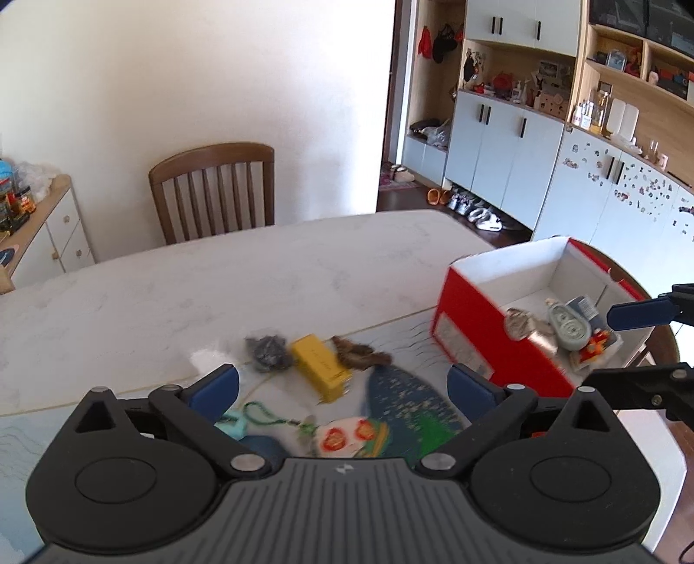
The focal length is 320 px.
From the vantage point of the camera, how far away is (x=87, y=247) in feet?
3.05

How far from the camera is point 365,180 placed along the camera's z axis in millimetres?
1405

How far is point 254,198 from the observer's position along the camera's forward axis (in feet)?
3.79

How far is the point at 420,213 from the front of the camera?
2.249ft

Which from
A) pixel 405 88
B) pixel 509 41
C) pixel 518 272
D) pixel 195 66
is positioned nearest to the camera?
pixel 518 272

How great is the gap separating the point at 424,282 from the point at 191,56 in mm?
1028

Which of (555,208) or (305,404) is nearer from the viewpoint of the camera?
(305,404)

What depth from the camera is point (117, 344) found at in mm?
352

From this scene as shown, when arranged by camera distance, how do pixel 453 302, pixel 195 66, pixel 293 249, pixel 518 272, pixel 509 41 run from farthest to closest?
pixel 509 41 → pixel 195 66 → pixel 293 249 → pixel 518 272 → pixel 453 302

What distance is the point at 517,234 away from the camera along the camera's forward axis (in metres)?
2.15

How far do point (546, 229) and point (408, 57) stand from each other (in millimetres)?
1947

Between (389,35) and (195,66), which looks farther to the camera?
(389,35)

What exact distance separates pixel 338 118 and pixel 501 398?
4.241 feet

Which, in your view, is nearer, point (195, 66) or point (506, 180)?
point (195, 66)

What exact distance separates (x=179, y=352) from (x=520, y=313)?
0.44m

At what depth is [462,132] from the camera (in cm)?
223.3

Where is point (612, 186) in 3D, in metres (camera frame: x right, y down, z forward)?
(1.517, -0.584, 1.303)

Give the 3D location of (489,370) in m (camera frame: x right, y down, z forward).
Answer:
(0.154, 0.086, 0.315)

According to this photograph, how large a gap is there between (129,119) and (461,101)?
2.30m

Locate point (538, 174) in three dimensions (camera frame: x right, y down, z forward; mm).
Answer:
(1272, -755, 1761)

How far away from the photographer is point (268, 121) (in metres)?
1.06

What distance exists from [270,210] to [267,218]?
0.120 feet

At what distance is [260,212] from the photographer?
1.19m
